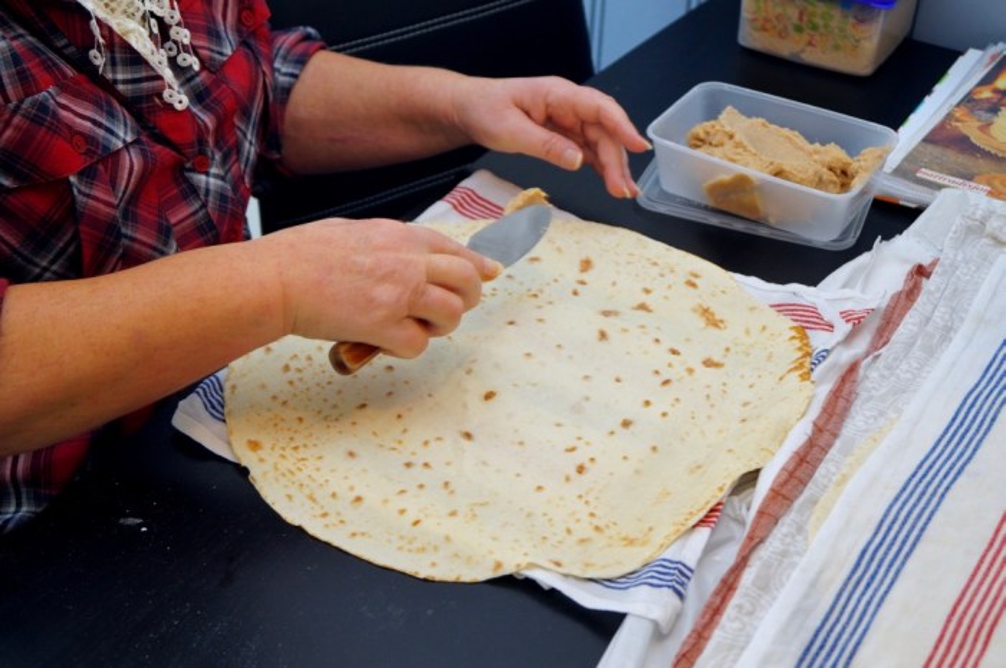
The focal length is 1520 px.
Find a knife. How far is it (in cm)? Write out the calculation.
Position in the image: (480, 242)
Edge pixels: (334, 368), (549, 207)
Size in the image = √((549 − 334)² + (368 − 207)²) = 269 px
Actual size ≈ 19.7 cm
Distance = focal length × actual size / size in the image = 1520 × 19.7 / 269 = 111.3 cm
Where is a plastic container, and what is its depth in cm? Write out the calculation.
Position in the image: (768, 188)
Edge pixels: (647, 128), (874, 188)
Size in the image = √((874 − 647)² + (188 − 128)²) = 235 px
Actual size ≈ 18.5 cm
Distance = focal length × actual size / size in the image = 1520 × 18.5 / 235 = 119.7 cm
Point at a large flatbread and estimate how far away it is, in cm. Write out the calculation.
Position in the image: (532, 414)
Edge pixels: (252, 479), (808, 354)
Size in the image = √((808 − 252)² + (479 − 354)²) = 570 px
Actual size ≈ 37.9 cm
Distance = focal length × actual size / size in the image = 1520 × 37.9 / 570 = 101.1 cm
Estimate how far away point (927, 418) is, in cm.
90.6
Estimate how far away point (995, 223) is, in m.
1.078
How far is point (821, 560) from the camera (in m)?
0.839
